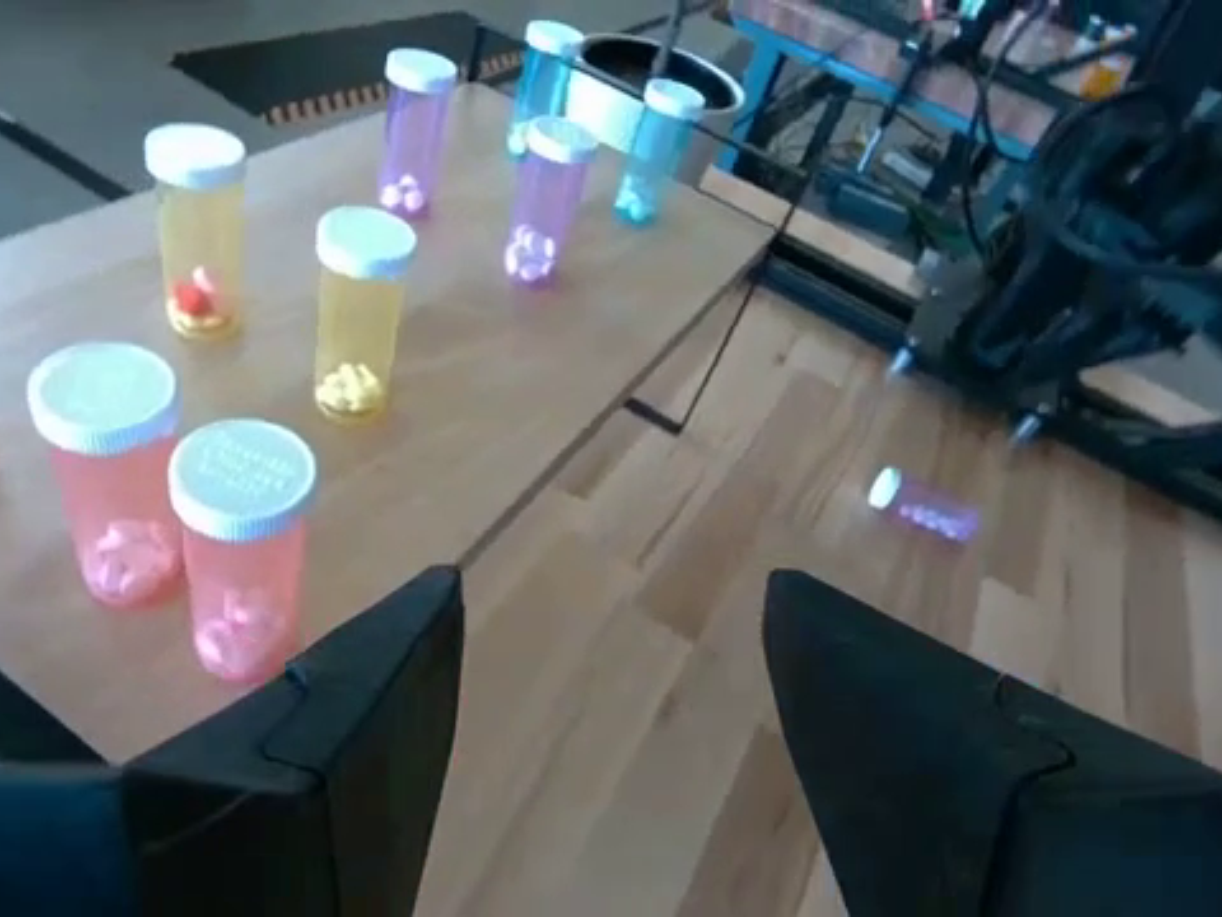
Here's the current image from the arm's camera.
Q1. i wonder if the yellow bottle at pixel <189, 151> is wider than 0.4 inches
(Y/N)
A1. Y.

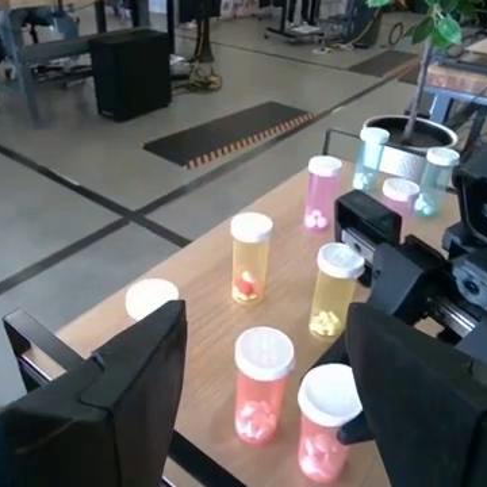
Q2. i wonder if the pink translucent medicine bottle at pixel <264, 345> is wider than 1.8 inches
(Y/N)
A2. N.

